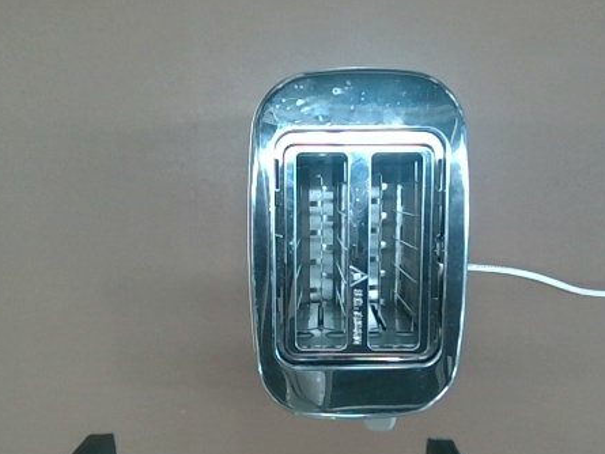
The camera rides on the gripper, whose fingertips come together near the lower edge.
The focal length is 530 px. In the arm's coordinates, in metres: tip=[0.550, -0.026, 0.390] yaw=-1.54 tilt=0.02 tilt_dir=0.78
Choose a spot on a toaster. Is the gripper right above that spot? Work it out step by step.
Toaster: at (356, 279)
Going straight down, the gripper lands at: (297, 311)
Gap right in the picture: about 0.043 m
Gap up in the picture: about 0.024 m
Picture right, in the arm's axes = (cos(yaw), sin(yaw)) = (cos(-1.54), sin(-1.54)) = (0.031, -1.000)
Picture up, in the arm's axes = (-sin(yaw), cos(yaw)) = (1.000, 0.031)
Move = gap right * picture right + gap up * picture up = 0.043 * (0.031, -1.000) + 0.024 * (1.000, 0.031) = (0.025, -0.042) m
New position = tip + move = (0.550, -0.026) + (0.025, -0.042) = (0.575, -0.068) m
Distance to move = sqrt(0.025^2 + (-0.042)^2) = 0.049 m
Lined up (within 0.02 m)? 0.049 >= 0.02, so no
